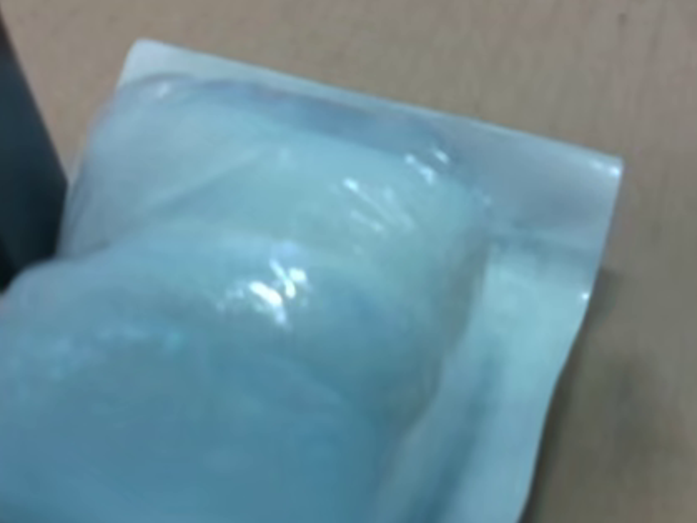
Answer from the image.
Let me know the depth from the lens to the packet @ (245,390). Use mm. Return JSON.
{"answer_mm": 95}
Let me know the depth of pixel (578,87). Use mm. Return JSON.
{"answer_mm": 178}
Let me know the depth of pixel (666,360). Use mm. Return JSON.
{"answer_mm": 133}
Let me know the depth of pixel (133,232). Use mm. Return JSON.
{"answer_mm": 101}
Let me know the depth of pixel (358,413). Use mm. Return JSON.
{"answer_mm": 98}
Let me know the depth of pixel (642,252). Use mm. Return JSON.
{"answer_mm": 148}
